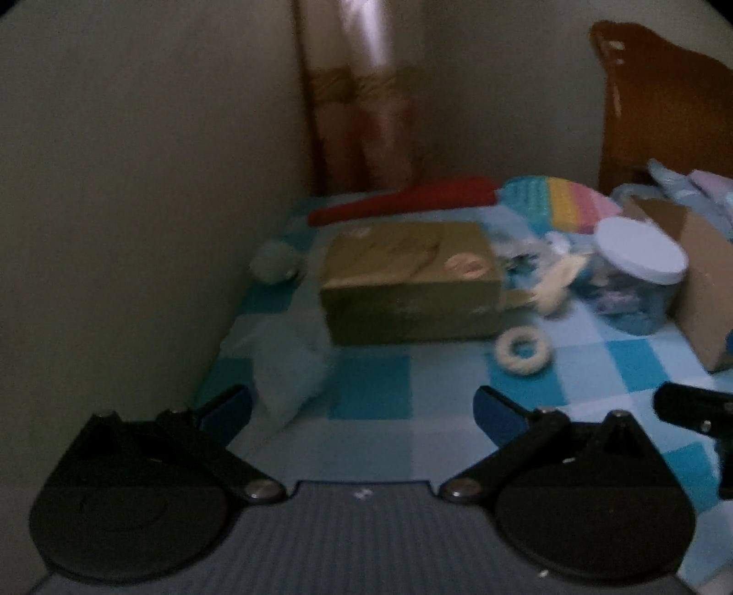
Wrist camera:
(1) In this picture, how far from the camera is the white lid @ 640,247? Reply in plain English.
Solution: The distance from the camera to the white lid @ 640,247 is 22.0 centimetres.
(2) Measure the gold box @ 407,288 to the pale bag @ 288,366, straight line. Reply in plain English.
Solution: Measured point to point, the gold box @ 407,288 and the pale bag @ 288,366 are 9.8 centimetres apart.
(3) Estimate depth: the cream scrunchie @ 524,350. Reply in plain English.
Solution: Looking through the camera, the cream scrunchie @ 524,350 is about 24.4 centimetres away.
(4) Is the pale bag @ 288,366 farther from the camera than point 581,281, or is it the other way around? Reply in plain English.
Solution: Out of the pale bag @ 288,366 and point 581,281, the one further from the camera is point 581,281.
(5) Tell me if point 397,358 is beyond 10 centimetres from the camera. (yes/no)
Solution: yes
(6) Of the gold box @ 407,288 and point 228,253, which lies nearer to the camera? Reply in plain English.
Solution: The gold box @ 407,288 and point 228,253 differ in depth, and the closer of them is the gold box @ 407,288.
